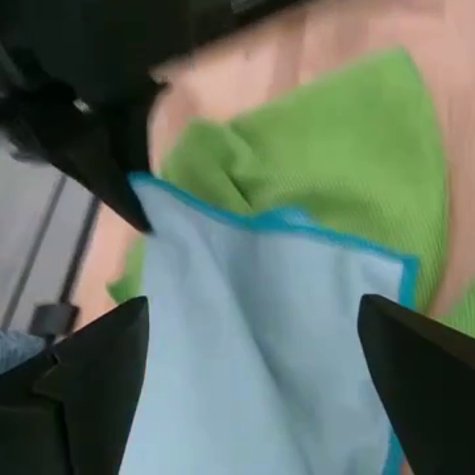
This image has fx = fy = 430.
Am I, at my fingertips, closer than 20 cm to the light blue towel seen at (260, 404)? (Y/N)
Answer:
Y.
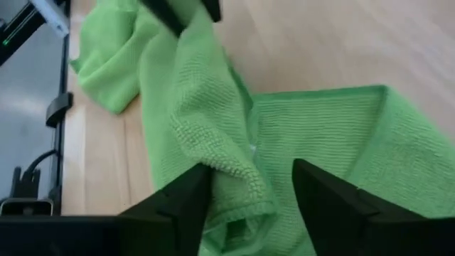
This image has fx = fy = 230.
Am I, at my fingertips, closer than 20 cm to the green cloth seen at (354, 130)? (Y/N)
Answer:
Y.
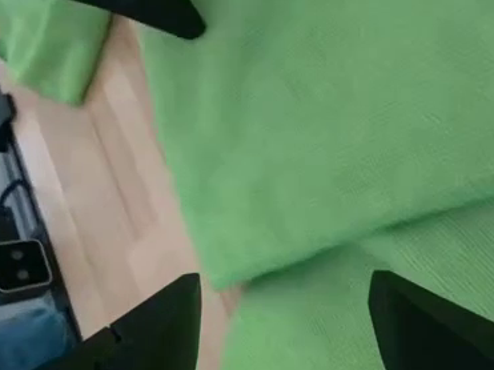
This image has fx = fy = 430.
Am I, at my fingertips, closer than 46 cm to the green cloth seen at (52, 28)? (Y/N)
Answer:
Y.
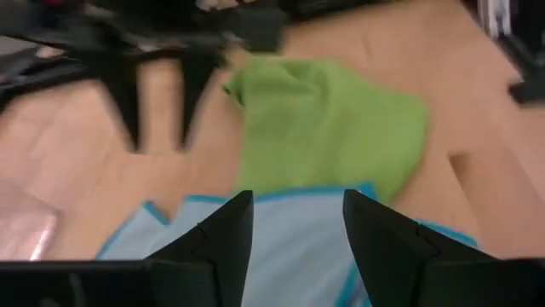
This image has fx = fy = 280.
Am I, at my fingertips, closer than 20 cm to the light blue towel seen at (303, 274)? (Y/N)
Answer:
Y.
